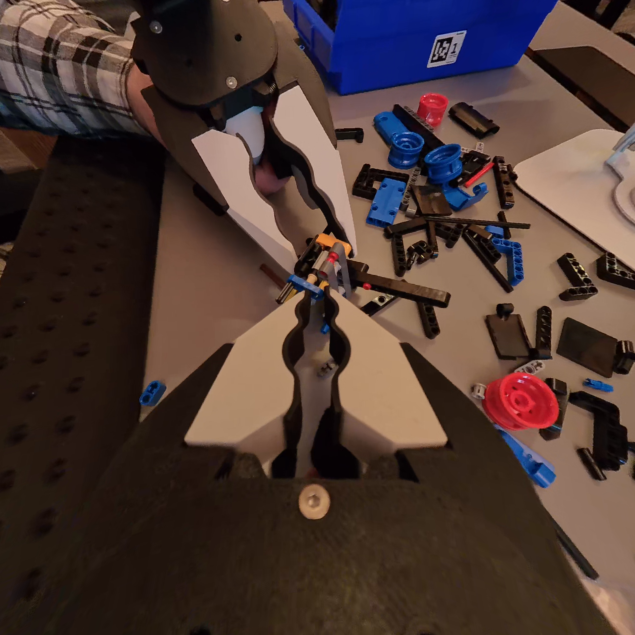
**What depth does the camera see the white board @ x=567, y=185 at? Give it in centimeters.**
25.7

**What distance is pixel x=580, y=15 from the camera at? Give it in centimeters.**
45.8

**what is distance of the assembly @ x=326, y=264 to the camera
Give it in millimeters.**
154

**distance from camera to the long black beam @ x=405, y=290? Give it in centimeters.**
16.5

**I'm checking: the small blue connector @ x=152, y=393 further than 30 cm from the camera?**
No

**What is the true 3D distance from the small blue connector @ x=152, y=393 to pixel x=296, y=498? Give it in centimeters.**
15.4

